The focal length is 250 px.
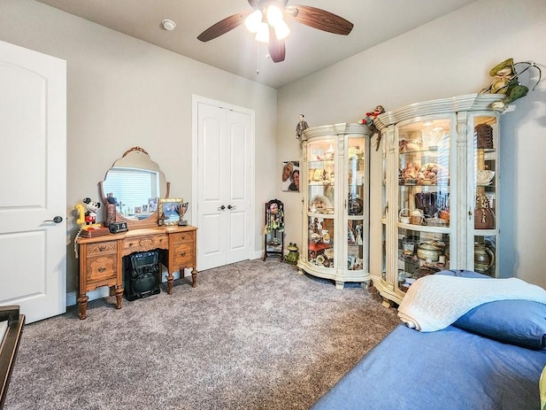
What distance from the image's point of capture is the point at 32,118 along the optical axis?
86.5 inches

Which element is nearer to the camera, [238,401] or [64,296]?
[238,401]

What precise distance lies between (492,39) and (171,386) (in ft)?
12.2

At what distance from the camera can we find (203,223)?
3.67 metres

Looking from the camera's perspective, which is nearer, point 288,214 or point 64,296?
point 64,296

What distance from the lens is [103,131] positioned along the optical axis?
2802mm

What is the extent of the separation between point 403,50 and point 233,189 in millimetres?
2806

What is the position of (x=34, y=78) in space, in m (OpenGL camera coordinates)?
(-2.07, 1.10, -2.19)

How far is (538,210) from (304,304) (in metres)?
2.16

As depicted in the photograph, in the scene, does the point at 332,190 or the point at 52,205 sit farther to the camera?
the point at 332,190

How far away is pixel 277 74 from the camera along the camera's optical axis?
3.88 m

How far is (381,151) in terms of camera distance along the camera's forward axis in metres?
2.99

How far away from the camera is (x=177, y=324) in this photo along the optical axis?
2266mm

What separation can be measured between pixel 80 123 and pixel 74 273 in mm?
1570

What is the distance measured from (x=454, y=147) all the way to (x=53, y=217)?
3.63m

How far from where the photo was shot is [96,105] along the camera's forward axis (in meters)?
2.74

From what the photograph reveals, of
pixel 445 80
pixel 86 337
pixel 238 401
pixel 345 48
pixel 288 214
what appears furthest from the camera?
pixel 288 214

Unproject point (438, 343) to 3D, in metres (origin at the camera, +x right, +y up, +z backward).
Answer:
(0.73, -0.61, -1.14)

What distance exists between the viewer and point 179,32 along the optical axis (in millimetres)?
2830

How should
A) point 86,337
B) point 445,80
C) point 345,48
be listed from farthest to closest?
point 345,48 > point 445,80 > point 86,337

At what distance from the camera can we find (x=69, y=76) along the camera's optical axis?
257 cm

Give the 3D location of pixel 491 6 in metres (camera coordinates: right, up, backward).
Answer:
(1.95, 1.77, -2.26)

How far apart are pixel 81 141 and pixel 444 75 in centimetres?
382
